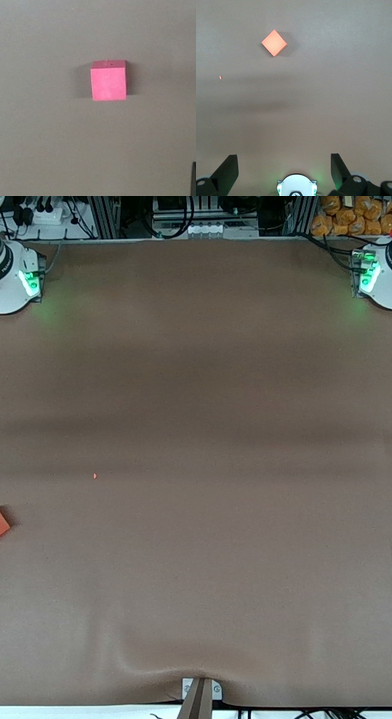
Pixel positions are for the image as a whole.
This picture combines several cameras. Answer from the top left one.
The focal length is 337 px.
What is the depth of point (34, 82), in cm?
65.9
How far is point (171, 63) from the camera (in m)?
0.641
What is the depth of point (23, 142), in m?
0.686
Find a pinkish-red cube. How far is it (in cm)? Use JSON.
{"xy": [107, 81], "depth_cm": 59.4}
